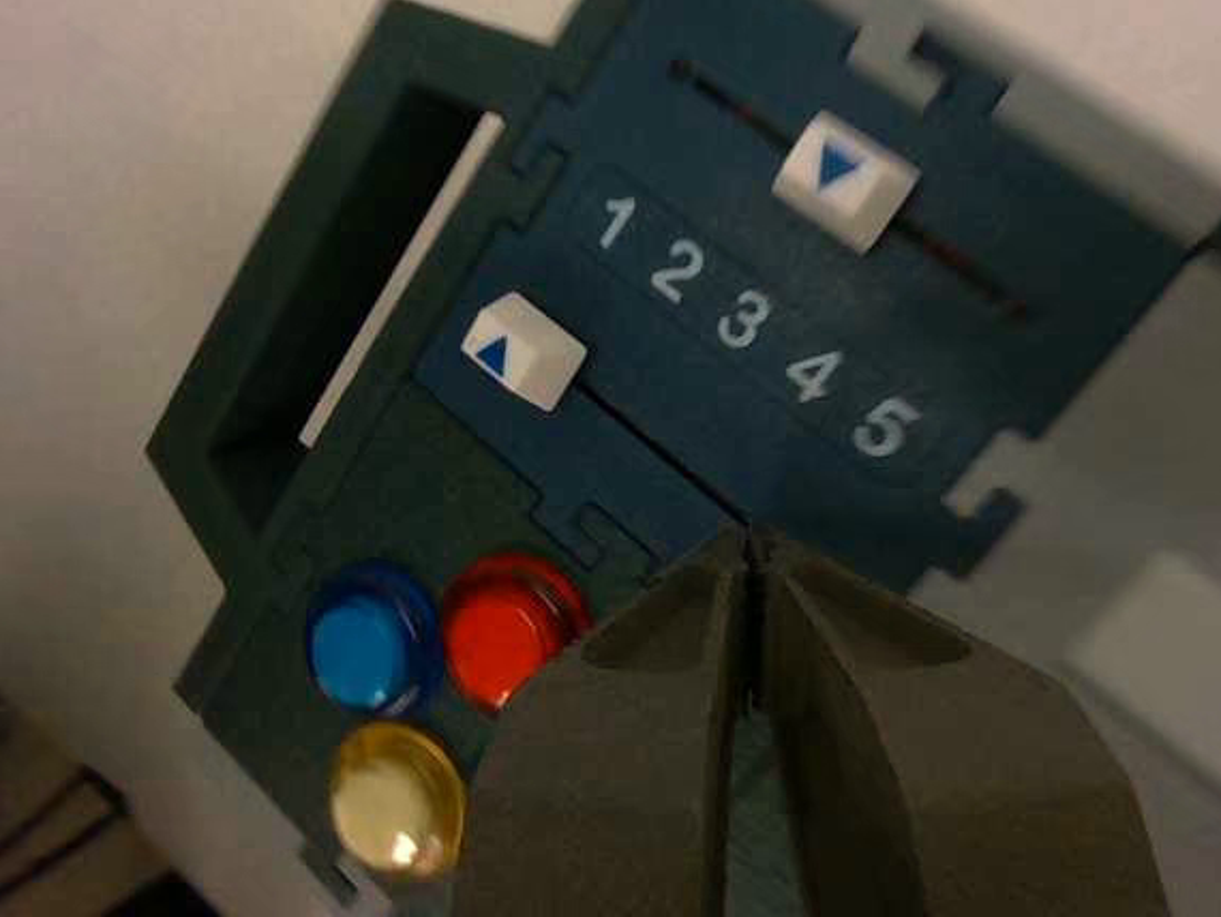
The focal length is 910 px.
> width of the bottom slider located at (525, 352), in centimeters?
1.4 cm
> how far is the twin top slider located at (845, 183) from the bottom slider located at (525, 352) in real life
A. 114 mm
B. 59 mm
B. 59 mm
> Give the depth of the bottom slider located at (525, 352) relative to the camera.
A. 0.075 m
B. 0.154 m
B. 0.154 m
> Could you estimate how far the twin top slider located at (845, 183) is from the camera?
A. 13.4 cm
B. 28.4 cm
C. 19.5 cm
A. 13.4 cm
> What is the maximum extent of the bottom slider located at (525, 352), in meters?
0.020 m
